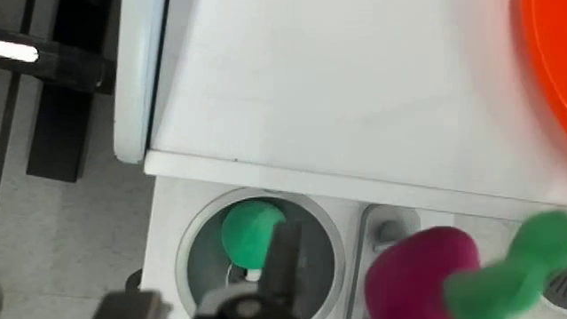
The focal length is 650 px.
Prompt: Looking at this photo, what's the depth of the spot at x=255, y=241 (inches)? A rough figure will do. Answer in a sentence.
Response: Along the camera's viewing axis, the spot at x=255, y=241 is 26 inches out.

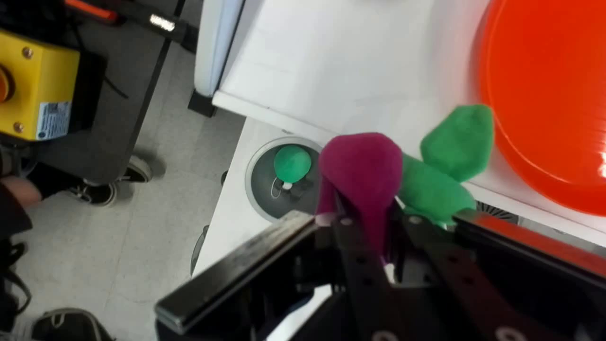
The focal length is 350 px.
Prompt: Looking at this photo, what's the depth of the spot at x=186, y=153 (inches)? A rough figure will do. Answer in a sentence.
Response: Along the camera's viewing axis, the spot at x=186, y=153 is 41 inches out.

